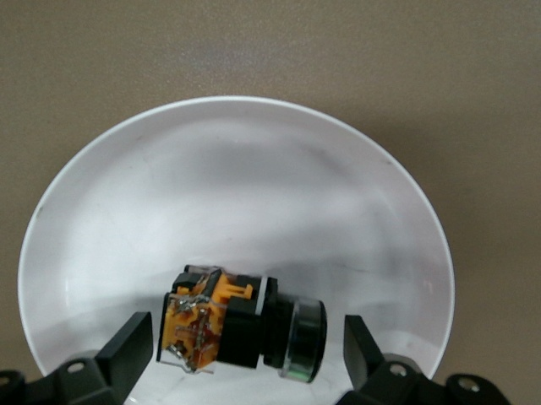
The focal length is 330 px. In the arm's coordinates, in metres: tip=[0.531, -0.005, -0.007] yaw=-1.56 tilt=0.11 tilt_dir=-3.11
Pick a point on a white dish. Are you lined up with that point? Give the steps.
White dish: pixel (245, 185)
Where the gripper would land: (251, 322)
Gap right in the picture ≈ 0.000 m
Gap up in the picture ≈ 0.070 m
Picture right, in the arm's axes = (cos(yaw), sin(yaw)) = (cos(-1.56), sin(-1.56)) = (0.011, -1.000)
Picture up, in the arm's axes = (-sin(yaw), cos(yaw)) = (1.000, 0.011)
Move = gap right × picture right + gap up × picture up = 0.000 × (0.011, -1.000) + 0.070 × (1.000, 0.011) = (0.070, 0.001) m
Goal = tip + move = (0.531, -0.005) + (0.070, 0.001) = (0.601, -0.004) m
Length of the move = √(0.070² + 0.001²) = 0.070 m
Lined up (within 0.02 m)? 0.070 ≥ 0.02, so no
